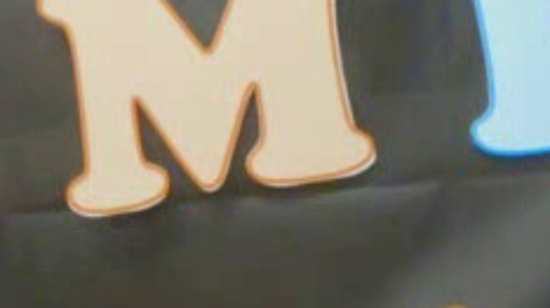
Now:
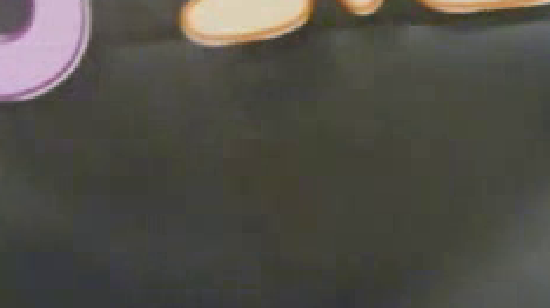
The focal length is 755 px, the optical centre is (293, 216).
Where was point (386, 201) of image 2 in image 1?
out of view
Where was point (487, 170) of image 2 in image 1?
[306, 306]
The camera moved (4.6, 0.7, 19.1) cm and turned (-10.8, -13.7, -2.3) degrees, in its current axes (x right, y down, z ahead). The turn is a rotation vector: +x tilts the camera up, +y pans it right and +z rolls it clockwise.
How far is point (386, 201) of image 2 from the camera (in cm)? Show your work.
Match in image 1: out of view, so can't triangulate
Estimated depth ≈ 70.9 cm
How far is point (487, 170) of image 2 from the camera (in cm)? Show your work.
Match in image 1: (306, 306)
Lens distortion: too large to triangulate
Estimated depth ≈ 68.5 cm
